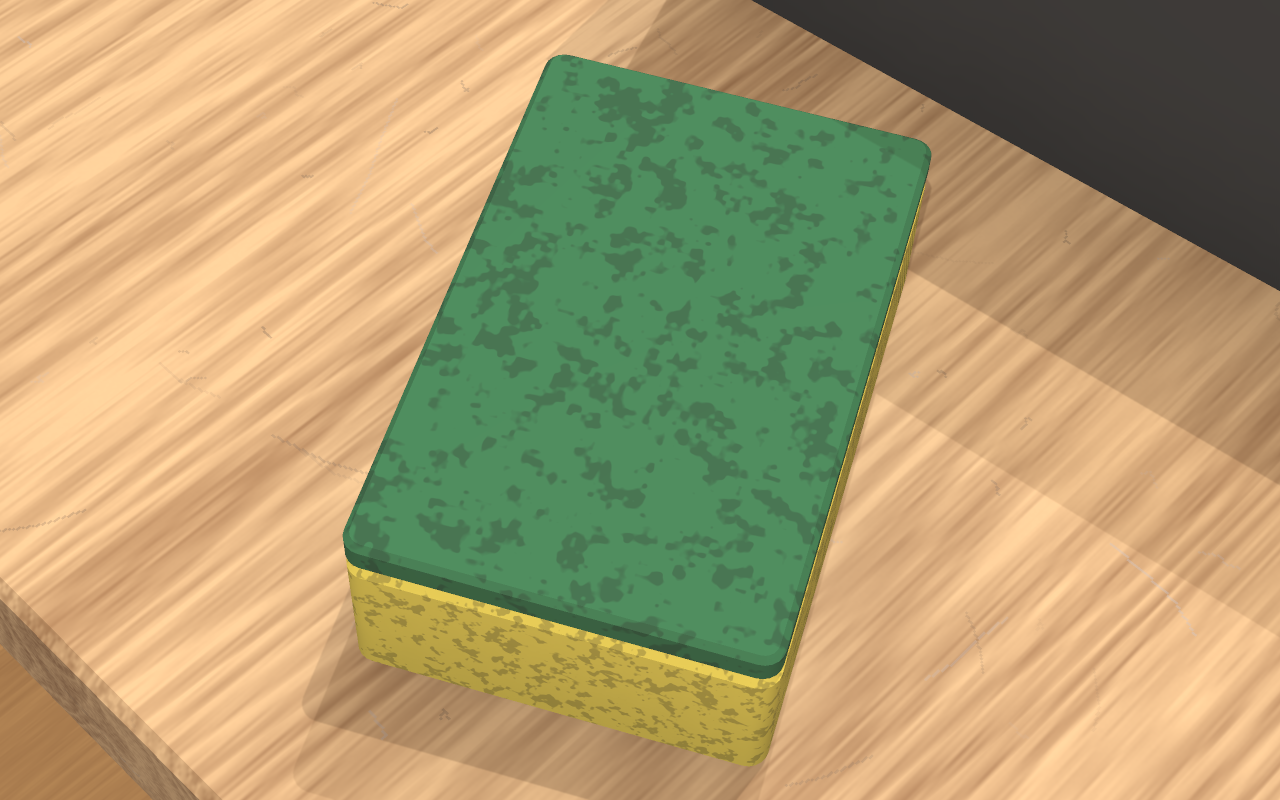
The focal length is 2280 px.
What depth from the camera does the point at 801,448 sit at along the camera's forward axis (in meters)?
0.33

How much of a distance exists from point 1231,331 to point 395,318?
0.14 metres

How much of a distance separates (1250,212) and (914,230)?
0.197 ft

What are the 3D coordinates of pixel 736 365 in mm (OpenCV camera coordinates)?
(14, -5, 341)

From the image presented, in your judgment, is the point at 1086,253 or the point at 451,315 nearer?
the point at 451,315

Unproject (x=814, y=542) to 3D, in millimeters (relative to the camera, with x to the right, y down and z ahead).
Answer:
(25, 20, 325)

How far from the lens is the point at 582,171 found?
36.1cm

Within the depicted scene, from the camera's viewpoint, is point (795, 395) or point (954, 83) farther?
point (954, 83)

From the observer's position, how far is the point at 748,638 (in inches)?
12.40

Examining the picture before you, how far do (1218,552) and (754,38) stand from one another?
0.13m

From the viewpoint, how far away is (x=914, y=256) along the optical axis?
39.9 cm

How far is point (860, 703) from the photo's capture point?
34.9 cm

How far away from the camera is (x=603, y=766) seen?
0.34 m

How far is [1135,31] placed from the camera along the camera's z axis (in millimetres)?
376

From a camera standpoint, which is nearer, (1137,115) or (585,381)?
(585,381)

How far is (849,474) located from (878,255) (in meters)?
0.04

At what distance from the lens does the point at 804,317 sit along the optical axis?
0.35m
